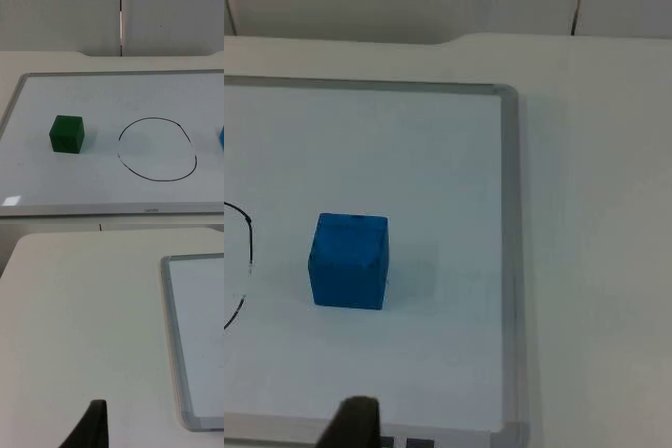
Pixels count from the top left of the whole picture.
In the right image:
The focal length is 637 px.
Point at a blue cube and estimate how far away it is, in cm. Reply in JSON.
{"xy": [350, 261], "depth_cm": 43.4}
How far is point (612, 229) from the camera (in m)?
0.523
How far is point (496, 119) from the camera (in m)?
0.613
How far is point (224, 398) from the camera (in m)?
0.428
